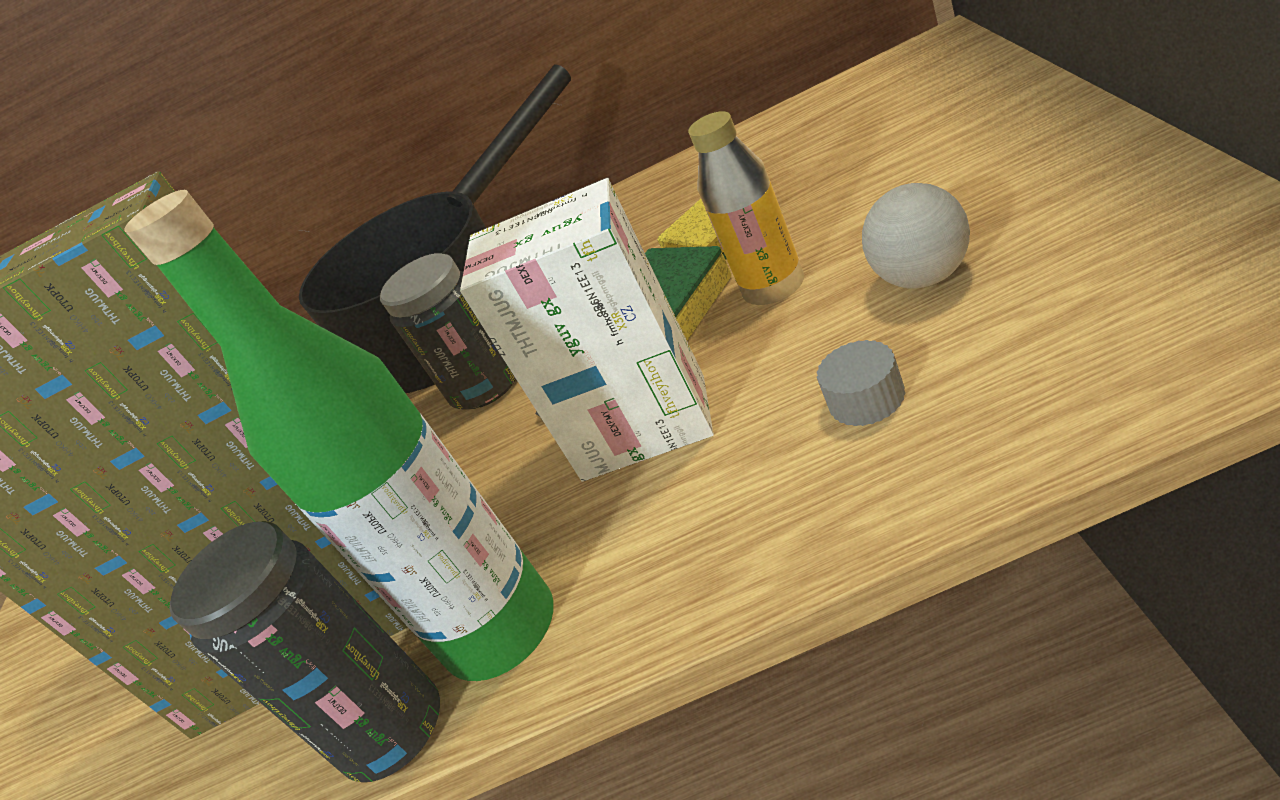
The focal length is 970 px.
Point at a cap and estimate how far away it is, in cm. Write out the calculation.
Location: (861, 382)
Edges: (847, 344), (876, 421)
Size in the image = √((876 - 847)² + (421 - 344)²) = 82 px
Actual size ≈ 5.1 cm
Distance from the camera = focal length × actual size / size in the image = 970 × 5.1 / 82 = 60.3 cm
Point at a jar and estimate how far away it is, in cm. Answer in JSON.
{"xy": [306, 650], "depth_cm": 46.7}
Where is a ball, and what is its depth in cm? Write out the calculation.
Location: (915, 235)
Edges: (862, 236), (969, 236)
Size in the image = 969 - 862 = 107 px
Actual size ≈ 6.6 cm
Distance from the camera = focal length × actual size / size in the image = 970 × 6.6 / 107 = 59.8 cm
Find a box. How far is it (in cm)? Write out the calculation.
Location: (588, 331)
Edges: (523, 213), (642, 459)
Size in the image = √((642 - 523)² + (459 - 213)²) = 273 px
Actual size ≈ 17.5 cm
Distance from the camera = focal length × actual size / size in the image = 970 × 17.5 / 273 = 62.2 cm
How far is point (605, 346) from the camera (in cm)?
58.2
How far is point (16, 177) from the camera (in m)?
0.967
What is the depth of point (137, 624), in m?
0.559
